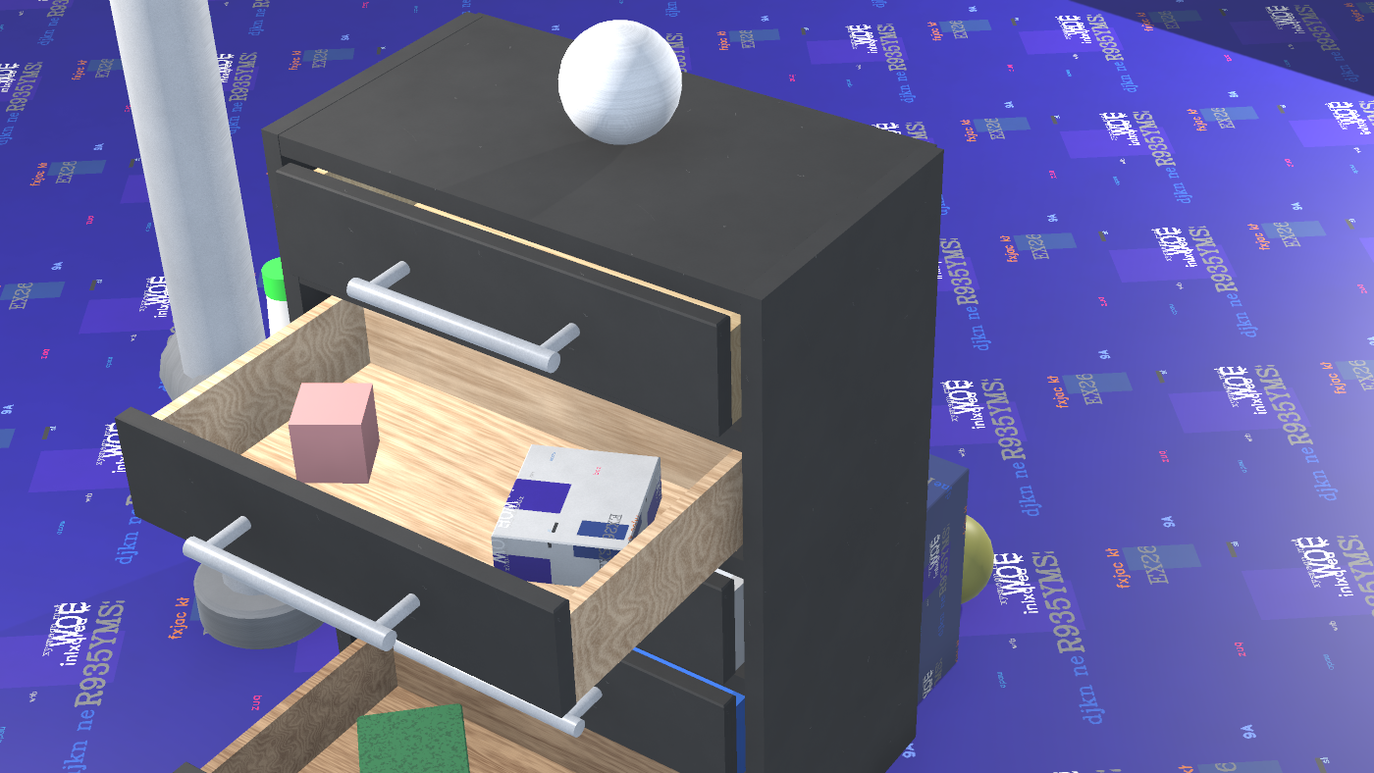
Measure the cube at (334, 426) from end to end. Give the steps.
Real span ≈ 5.5 cm
Opposite edges: (334, 384), (334, 483)
Span in the image = 483 - 384 = 99 px
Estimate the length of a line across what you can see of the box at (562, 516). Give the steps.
Real span ≈ 7.7 cm
Opposite edges: (502, 510), (649, 525)
Span in the image = √((649 - 502)² + (525 - 510)²) = 148 px
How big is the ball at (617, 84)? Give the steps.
Real span ≈ 6.6 cm
Opposite edges: (576, 126), (664, 38)
Span in the image = √((664 - 576)² + (126 - 38)²) = 124 px
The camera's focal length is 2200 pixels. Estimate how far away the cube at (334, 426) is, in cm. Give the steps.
Depth = focal length × real span / span in the image = 2200 × 5.5 / 99 = 122.2 cm
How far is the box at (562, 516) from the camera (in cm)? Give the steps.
Depth = focal length × real span / span in the image = 2200 × 7.7 / 148 = 114.5 cm
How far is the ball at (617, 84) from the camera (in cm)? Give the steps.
Depth = focal length × real span / span in the image = 2200 × 6.6 / 124 = 117.1 cm
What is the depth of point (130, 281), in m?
1.924
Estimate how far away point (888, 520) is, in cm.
128.2
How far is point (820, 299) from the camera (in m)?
1.120
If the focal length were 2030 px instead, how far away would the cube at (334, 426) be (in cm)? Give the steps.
Depth = focal length × real span / span in the image = 2030 × 5.5 / 99 = 112.8 cm
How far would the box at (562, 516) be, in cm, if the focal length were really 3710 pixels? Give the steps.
Depth = focal length × real span / span in the image = 3710 × 7.7 / 148 = 193.0 cm
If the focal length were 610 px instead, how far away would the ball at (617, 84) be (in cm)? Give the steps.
Depth = focal length × real span / span in the image = 610 × 6.6 / 124 = 32.5 cm
